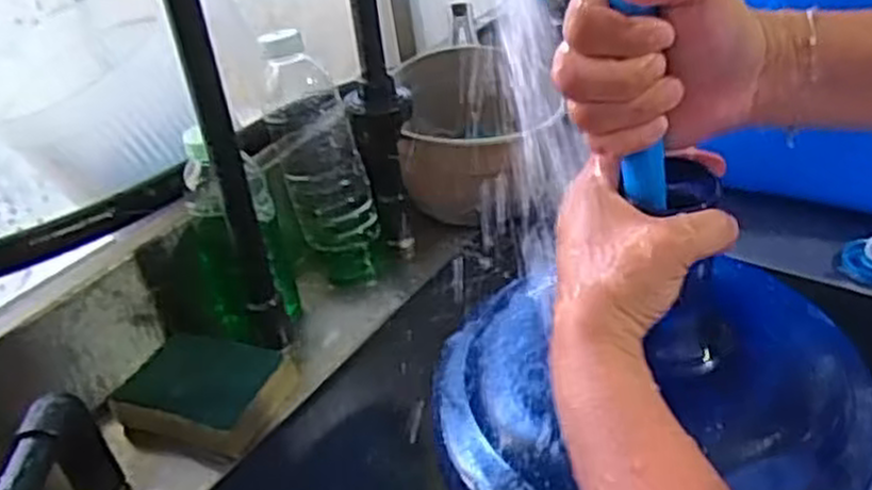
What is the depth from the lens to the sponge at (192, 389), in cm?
57.9
